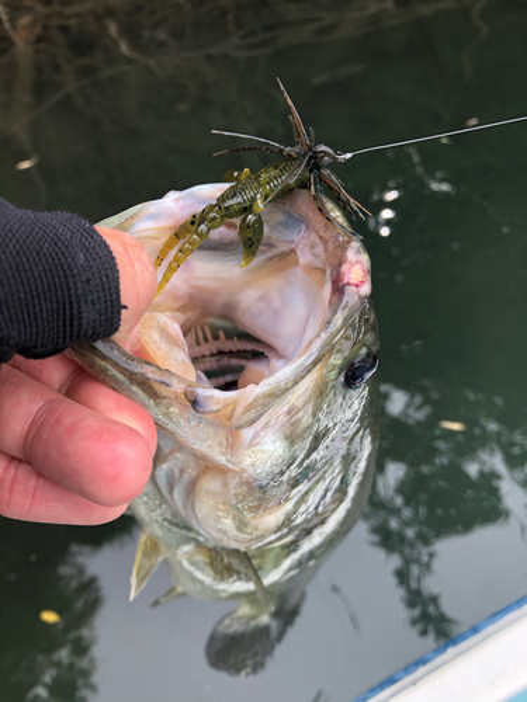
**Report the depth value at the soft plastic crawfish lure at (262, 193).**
28.1 centimetres

